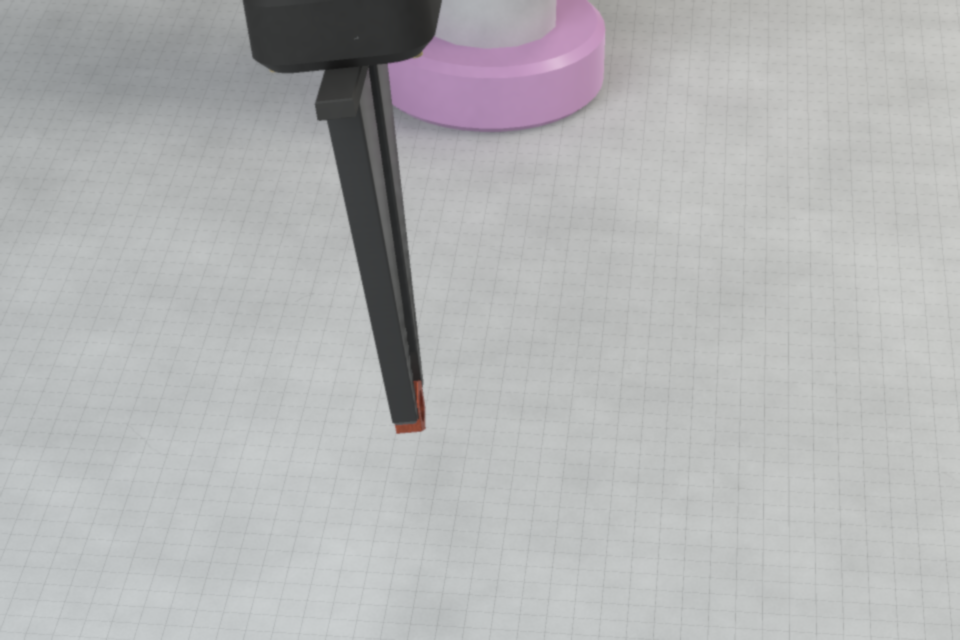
* **farthest of point x=145, y=465 and point x=586, y=24:** Point x=586, y=24
* **measured depth of point x=611, y=489:** 111 cm
* **point x=351, y=260 distance from viewpoint:** 126 cm
* **camera range to point x=828, y=54:** 144 cm
